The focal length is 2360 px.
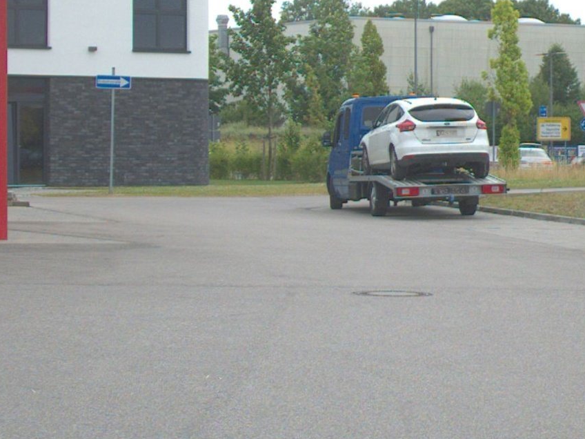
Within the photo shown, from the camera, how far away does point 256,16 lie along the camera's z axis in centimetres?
7360

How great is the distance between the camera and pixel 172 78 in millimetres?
63183

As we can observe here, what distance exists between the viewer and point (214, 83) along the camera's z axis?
209ft

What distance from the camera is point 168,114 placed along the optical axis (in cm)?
6327

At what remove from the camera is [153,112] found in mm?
62974

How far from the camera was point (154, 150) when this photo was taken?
63089 millimetres

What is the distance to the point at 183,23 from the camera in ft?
209

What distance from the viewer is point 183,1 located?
6358 centimetres

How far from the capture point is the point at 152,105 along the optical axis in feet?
207
